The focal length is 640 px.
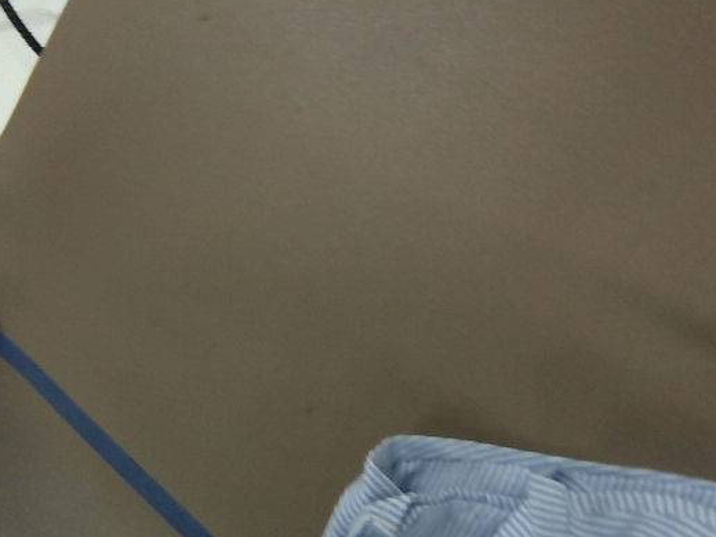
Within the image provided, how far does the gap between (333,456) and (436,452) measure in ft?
0.146

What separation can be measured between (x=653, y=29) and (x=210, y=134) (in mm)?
176

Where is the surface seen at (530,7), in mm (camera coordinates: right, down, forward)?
(62, -95, 234)

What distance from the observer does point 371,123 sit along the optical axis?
252 mm

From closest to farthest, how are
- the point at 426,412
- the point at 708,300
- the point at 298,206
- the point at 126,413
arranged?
1. the point at 708,300
2. the point at 426,412
3. the point at 298,206
4. the point at 126,413

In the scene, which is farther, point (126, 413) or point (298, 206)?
point (126, 413)

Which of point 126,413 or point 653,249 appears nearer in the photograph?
point 653,249

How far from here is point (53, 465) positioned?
29.4cm

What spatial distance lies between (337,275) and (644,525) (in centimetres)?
13.4

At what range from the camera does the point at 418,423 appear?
9.25 inches

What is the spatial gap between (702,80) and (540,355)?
104mm

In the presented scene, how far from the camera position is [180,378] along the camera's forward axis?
27.3cm

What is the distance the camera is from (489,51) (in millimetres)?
238

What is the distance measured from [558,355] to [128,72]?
0.746 feet

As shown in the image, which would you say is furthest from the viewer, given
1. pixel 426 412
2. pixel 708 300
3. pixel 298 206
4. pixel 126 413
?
pixel 126 413

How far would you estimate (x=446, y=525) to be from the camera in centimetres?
21.5

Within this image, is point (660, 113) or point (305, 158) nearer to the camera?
point (660, 113)

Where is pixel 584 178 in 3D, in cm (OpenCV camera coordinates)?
(7.7, -3.1, 22.2)

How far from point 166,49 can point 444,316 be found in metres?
0.178

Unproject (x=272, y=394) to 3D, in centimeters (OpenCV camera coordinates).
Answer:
(-3.5, 5.1, 25.6)

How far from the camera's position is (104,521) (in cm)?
28.1

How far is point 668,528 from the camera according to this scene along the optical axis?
0.198 metres

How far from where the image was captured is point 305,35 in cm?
26.7
